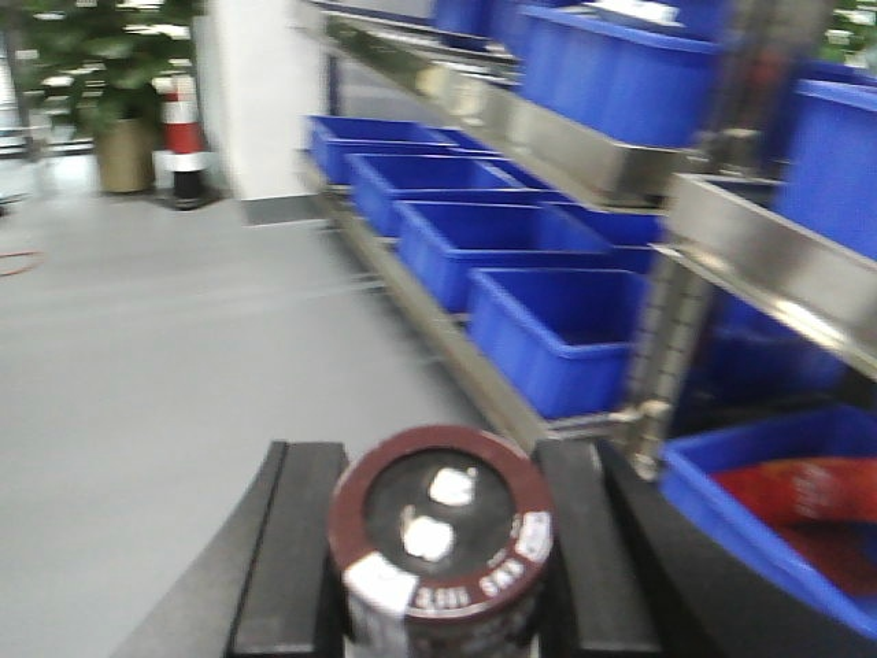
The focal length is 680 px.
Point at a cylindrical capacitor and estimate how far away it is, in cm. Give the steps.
Location: (440, 517)
Edge pixels: (329, 542), (551, 542)
Size in pixels = 551 − 329 = 222 px
Real size ≈ 3.1 cm
Depth = focal length × real size ÷ size in pixels = 680 × 3.1 ÷ 222 = 9.5 cm
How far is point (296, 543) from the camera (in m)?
0.095
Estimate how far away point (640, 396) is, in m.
1.116
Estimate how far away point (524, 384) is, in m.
1.283
